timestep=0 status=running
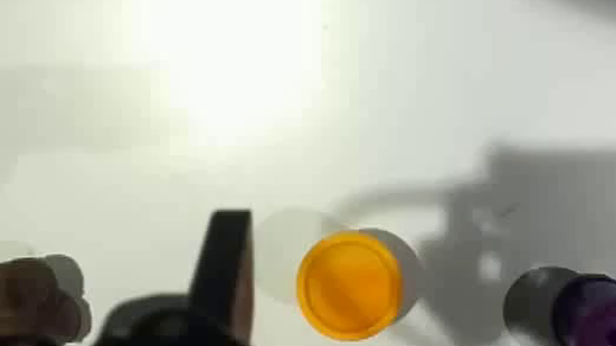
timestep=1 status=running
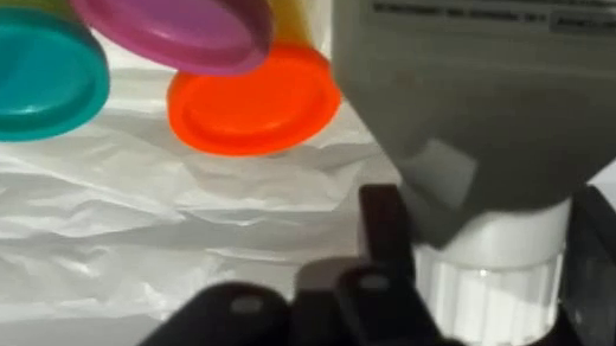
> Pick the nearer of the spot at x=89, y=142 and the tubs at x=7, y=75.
Pretty sure it's the tubs at x=7, y=75.
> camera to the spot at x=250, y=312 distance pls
Roughly 11.8 centimeters.
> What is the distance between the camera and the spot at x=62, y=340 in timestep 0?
Close to 46.6 centimeters.
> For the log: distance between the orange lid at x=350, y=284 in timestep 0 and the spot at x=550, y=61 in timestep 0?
I'd say 15.7 centimeters.
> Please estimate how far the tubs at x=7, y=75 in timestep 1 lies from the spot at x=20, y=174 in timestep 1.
My estimate is 8.3 centimeters.
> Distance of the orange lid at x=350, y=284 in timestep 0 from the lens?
About 40.4 centimeters.
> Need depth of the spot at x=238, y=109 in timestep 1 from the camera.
Somewhere near 26.4 centimeters.
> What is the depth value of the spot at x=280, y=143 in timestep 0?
Somewhere near 46.0 centimeters.
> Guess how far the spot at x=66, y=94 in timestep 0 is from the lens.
It's roughly 46.4 centimeters from the lens.
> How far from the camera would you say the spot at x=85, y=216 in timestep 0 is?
It's roughly 47.3 centimeters from the lens.
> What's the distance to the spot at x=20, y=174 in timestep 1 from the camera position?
30.1 centimeters.
